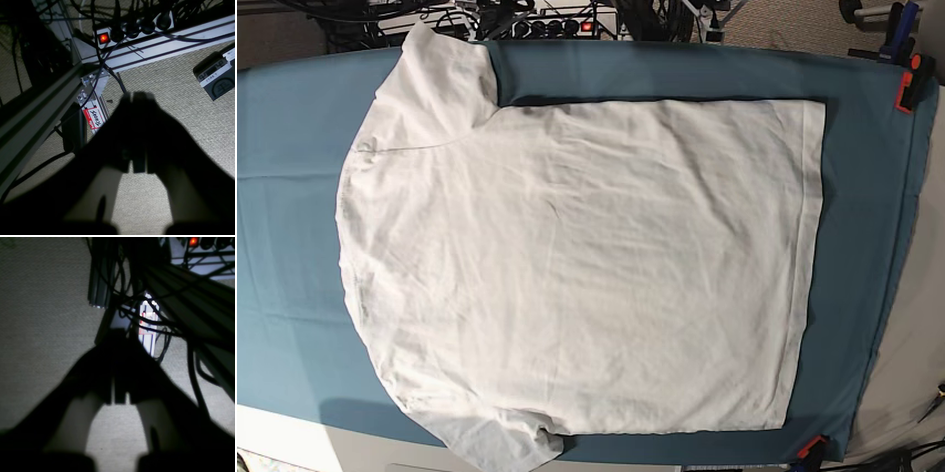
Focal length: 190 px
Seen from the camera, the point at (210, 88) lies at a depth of 54.0 cm.
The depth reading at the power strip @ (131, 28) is 47.4 cm.
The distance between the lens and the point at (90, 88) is 54.1 cm.
